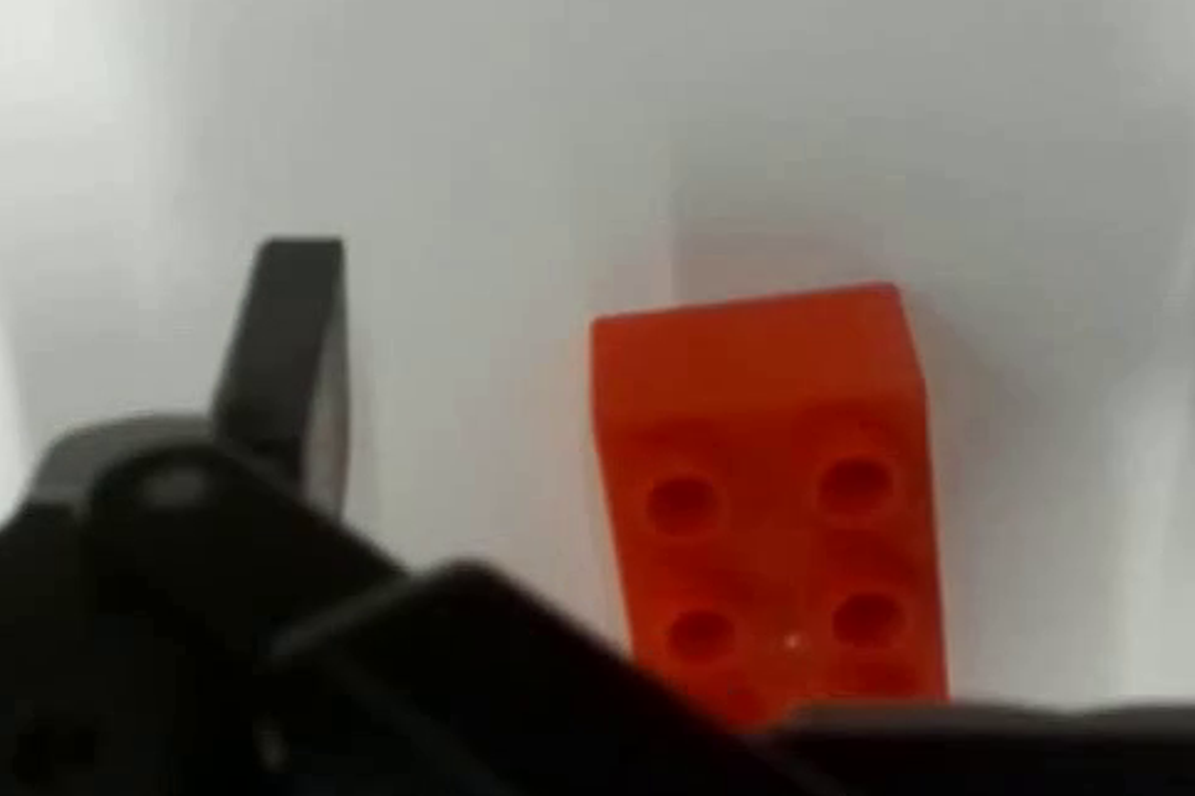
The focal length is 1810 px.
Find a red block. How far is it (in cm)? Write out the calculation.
Position in the image: (773, 500)
Edges: (610, 529), (934, 492)
Size in the image = sqrt((934 - 610)^2 + (529 - 492)^2) = 326 px
Actual size: about 3.2 cm
Depth = focal length * actual size / size in the image = 1810 * 3.2 / 326 = 17.8 cm
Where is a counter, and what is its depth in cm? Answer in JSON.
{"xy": [392, 53], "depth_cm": 17.9}
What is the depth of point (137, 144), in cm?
18.4
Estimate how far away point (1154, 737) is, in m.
0.095
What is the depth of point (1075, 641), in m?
0.206
